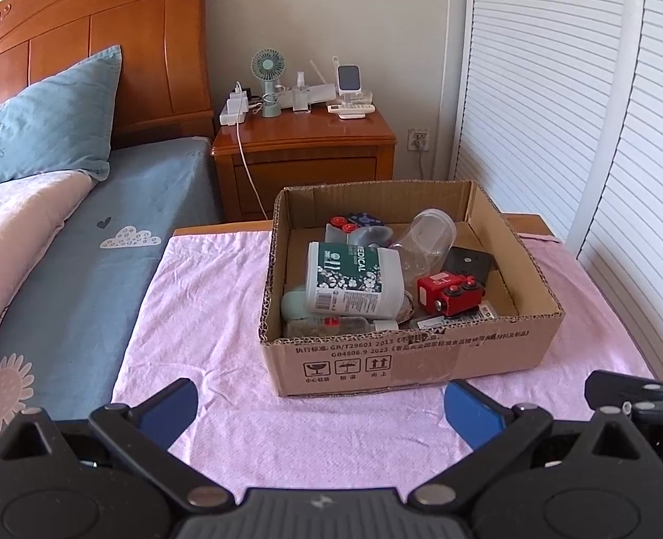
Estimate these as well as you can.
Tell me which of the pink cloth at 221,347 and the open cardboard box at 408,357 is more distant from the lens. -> The pink cloth
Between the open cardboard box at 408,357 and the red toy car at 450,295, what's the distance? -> Around 3.1 in
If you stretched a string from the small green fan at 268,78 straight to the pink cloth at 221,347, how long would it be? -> Around 36.1 in
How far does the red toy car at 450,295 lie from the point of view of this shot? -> Around 13.3 in
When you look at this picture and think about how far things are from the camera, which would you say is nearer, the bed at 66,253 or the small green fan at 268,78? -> The bed
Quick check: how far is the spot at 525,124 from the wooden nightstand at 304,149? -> Around 23.1 in
